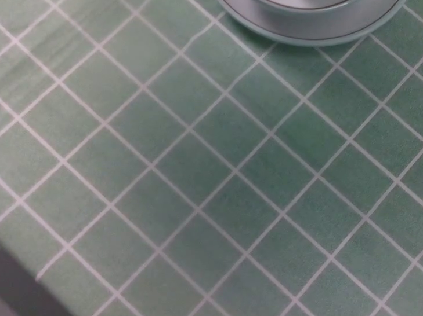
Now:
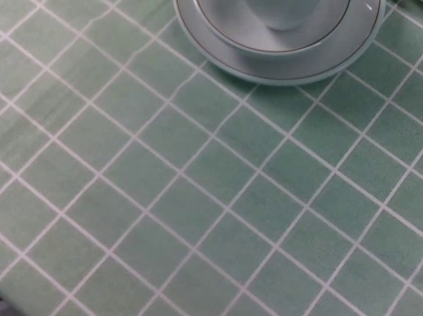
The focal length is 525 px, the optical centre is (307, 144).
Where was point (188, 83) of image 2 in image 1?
[203, 34]
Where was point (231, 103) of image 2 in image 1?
[246, 60]
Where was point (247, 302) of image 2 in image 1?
[249, 267]
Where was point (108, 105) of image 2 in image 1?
[118, 51]
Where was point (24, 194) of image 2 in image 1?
[25, 137]
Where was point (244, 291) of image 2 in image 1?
[247, 256]
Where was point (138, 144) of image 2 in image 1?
[147, 95]
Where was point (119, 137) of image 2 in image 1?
[127, 86]
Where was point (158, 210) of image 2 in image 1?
[163, 166]
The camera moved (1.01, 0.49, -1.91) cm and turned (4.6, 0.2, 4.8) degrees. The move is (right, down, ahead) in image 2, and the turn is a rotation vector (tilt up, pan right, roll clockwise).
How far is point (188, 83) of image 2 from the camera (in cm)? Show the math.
Same point in image 1: (203, 34)
Lens distortion: small
Without the rotation = (203, 34) rotated by (-4.6, -0.2, -4.8) degrees = (195, 86)
Parallax in x = 195 - 188 = 7 px, too small to triangulate
Depth ≈ 43.9 cm
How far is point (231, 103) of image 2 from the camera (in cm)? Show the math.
Same point in image 1: (246, 60)
Lens distortion: small
Without the rotation = (246, 60) rotated by (-4.6, -0.2, -4.8) degrees = (240, 108)
Parallax in x = 240 - 231 = 9 px, too small to triangulate
Depth ≈ 43.6 cm
